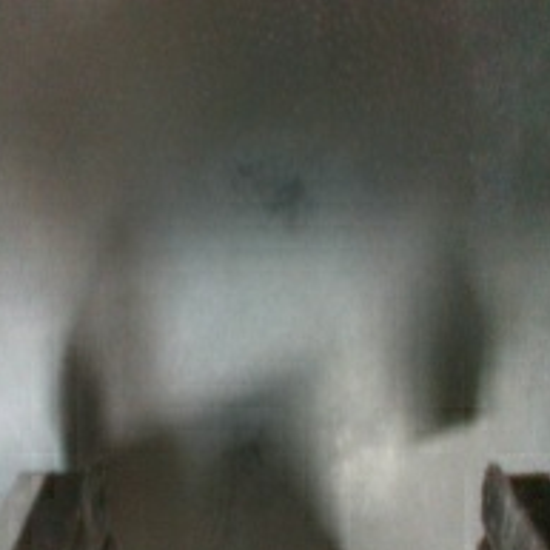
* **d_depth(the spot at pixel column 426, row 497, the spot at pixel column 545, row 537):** 0.029 metres.
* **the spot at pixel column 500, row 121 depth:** 0.080 metres.
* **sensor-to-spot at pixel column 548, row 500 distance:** 0.073 metres.
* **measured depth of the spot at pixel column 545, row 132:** 0.082 metres.
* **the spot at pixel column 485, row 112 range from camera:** 0.080 metres.
